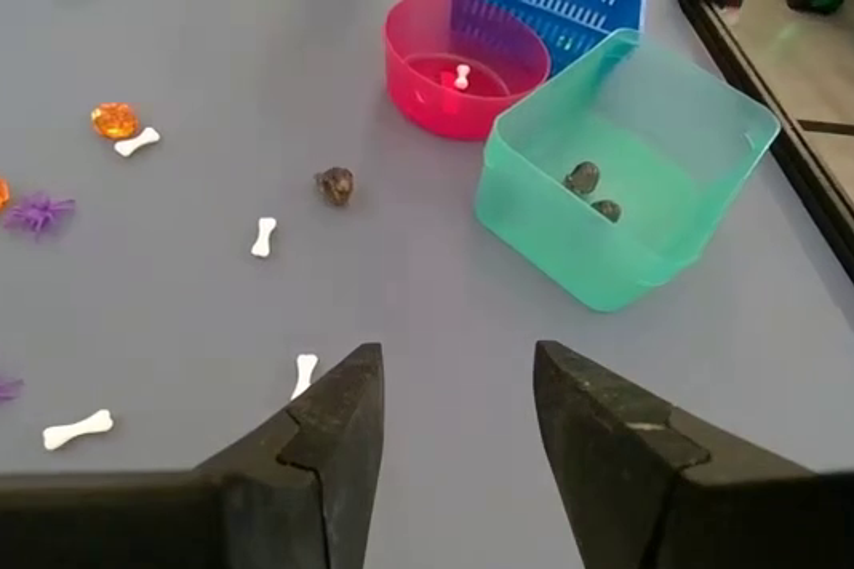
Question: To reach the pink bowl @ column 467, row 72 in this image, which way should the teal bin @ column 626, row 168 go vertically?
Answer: up

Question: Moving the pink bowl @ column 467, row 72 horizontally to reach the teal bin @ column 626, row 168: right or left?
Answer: right

